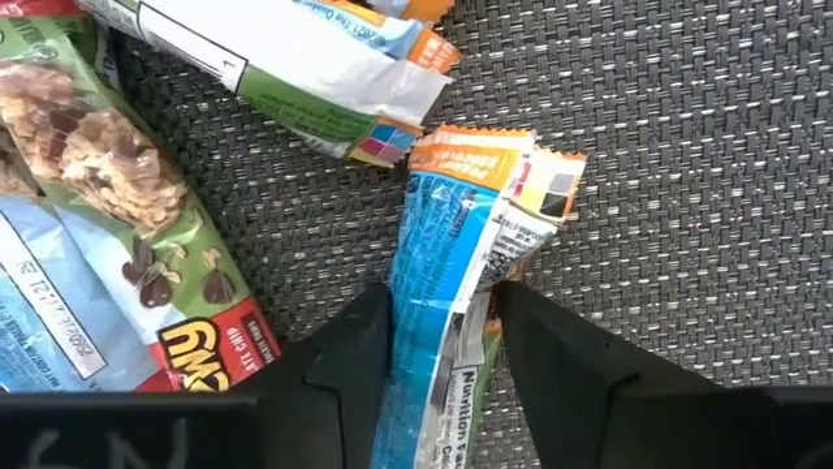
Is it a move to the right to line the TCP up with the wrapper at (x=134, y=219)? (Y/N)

N

